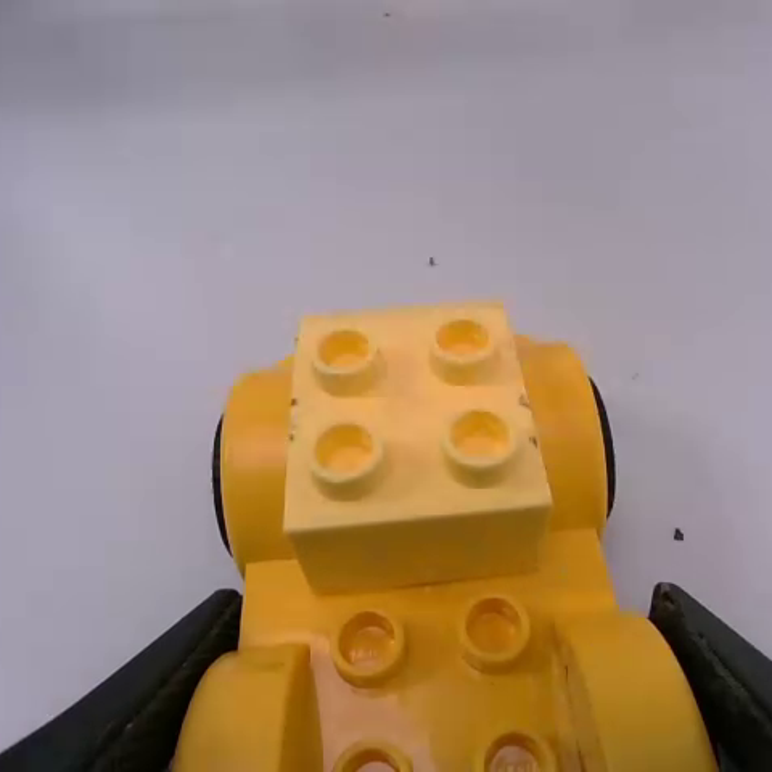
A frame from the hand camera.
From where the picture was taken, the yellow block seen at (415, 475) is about 3 inches away.
